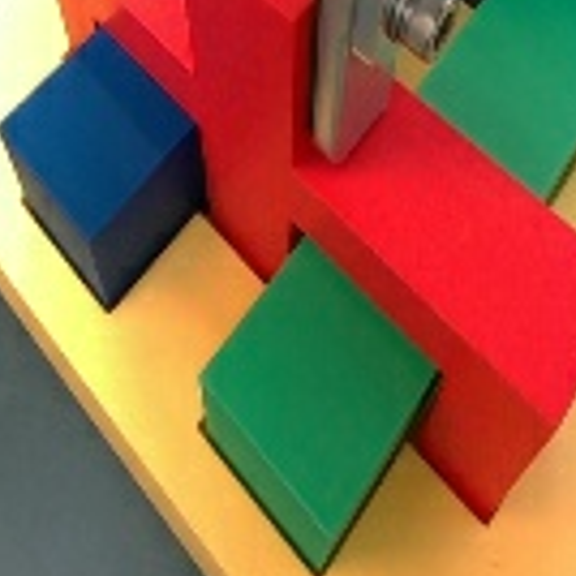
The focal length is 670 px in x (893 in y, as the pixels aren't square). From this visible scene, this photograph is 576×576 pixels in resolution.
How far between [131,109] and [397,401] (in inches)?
3.27

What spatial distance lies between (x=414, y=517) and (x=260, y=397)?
0.156ft

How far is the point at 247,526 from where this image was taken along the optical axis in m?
0.161

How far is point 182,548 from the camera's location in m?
0.212

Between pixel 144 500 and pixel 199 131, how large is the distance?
3.84 inches

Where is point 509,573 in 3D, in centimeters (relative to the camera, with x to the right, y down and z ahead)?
(5.0, 4.8, 16.1)

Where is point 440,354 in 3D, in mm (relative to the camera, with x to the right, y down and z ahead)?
(30, 10, 138)

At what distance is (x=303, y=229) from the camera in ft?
0.503

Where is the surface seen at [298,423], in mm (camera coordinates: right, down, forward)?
(2, 20, 140)

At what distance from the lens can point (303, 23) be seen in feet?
0.376

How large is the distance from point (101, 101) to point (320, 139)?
0.206ft

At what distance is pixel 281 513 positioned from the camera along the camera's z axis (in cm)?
15.1

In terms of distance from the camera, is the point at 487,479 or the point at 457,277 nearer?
the point at 457,277

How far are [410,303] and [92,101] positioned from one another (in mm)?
87

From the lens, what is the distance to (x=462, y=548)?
0.162 meters

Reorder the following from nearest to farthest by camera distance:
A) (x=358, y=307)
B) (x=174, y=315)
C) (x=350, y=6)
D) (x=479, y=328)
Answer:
(x=350, y=6) < (x=479, y=328) < (x=358, y=307) < (x=174, y=315)

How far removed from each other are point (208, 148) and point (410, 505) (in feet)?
0.265

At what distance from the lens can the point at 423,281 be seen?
13.2 cm

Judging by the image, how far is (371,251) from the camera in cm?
13.5

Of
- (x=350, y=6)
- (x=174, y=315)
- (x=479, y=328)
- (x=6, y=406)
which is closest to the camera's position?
(x=350, y=6)

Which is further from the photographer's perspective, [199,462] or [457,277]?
[199,462]

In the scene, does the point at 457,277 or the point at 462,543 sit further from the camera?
the point at 462,543

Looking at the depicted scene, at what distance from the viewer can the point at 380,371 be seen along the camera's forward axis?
0.475 feet
